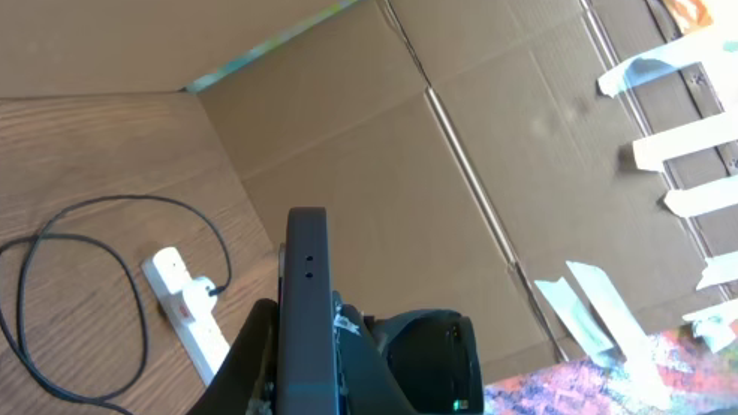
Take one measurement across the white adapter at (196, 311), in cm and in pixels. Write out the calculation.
True span ≈ 6.6 cm
Opposite edges: (173, 324), (216, 300)
Span in the image = √((216 - 173)² + (324 - 300)²) = 49 px
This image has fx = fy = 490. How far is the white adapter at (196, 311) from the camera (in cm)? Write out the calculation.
Distance = focal length · true span / span in the image = 490 · 6.6 / 49 = 66.0 cm
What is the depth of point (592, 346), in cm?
93.0
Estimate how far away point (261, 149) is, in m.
1.046
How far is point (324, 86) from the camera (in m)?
0.992
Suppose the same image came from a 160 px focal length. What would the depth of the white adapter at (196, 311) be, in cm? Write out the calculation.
Distance = focal length · true span / span in the image = 160 · 6.6 / 49 = 21.6 cm
